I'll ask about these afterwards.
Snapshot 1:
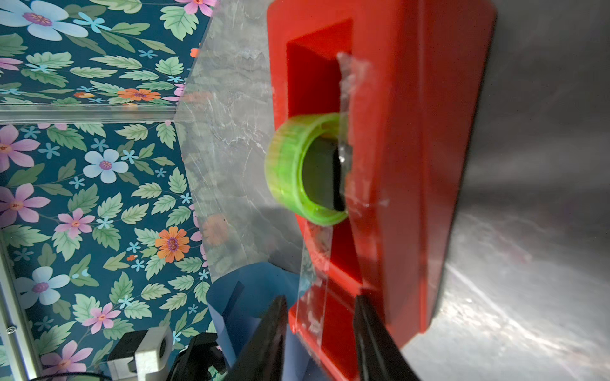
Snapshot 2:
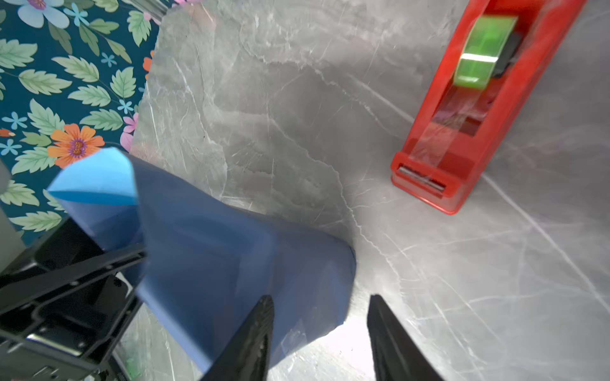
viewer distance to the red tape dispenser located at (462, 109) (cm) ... 14.6
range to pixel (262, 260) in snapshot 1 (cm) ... 31.1
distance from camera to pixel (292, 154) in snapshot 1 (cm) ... 6.7
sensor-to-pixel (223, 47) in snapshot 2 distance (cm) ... 39.2
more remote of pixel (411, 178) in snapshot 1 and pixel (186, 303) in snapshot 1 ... pixel (186, 303) in snapshot 1
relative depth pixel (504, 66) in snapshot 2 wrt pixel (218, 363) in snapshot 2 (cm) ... 7.2
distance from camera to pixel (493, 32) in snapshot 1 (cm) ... 8.3
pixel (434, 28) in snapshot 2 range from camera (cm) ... 21.6
